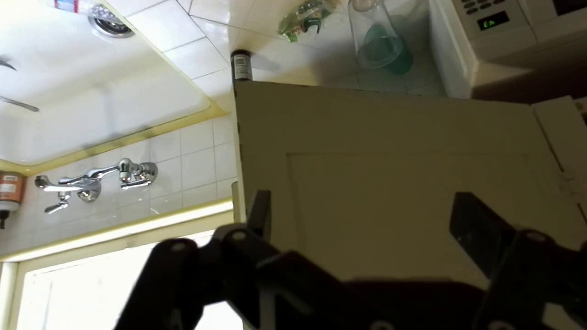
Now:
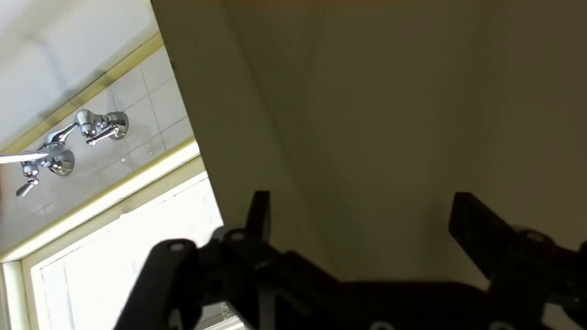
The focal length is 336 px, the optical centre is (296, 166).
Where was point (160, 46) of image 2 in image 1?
[200, 121]
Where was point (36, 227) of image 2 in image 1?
[47, 239]
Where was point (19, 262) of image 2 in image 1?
[17, 264]
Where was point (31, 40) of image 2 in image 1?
[98, 87]
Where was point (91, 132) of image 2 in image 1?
[127, 179]
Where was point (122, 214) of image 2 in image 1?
[126, 248]
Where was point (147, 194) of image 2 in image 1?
[154, 236]
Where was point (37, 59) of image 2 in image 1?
[97, 103]
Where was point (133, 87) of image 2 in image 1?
[169, 146]
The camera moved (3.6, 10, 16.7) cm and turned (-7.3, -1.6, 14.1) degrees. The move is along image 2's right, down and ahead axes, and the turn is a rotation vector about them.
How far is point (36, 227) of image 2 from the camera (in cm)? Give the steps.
In image 1: (47, 239)
Lens distortion: small
Corrected for the turn = (47, 239) rotated by (7.3, 1.6, -14.1) degrees = (87, 249)
Shift in x = 87 - 36 = 51 px
Pixels from centre = 87 - 296 = -209 px
Depth = (focal length · move right - pixels from centre · move ahead) / shift = (336 · 3.6 - (-209) · 16.7) / 51 = (1209.6 - (-3490.3)) / 51 = 4699.9 / 51 = 92.2 cm
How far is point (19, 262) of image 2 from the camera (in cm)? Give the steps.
In image 1: (17, 264)
Lens distortion: small
Corrected for the turn = (17, 264) rotated by (7.3, 1.6, -14.1) degrees = (68, 277)
Shift in x = 68 - 19 = 49 px
Pixels from centre = 68 - 296 = -228 px
Depth = (focal length · move right - pixels from centre · move ahead) / shift = (336 · 3.6 - (-228) · 16.7) / 49 = (1209.6 - (-3807.6)) / 49 = 5017.2 / 49 = 102.4 cm
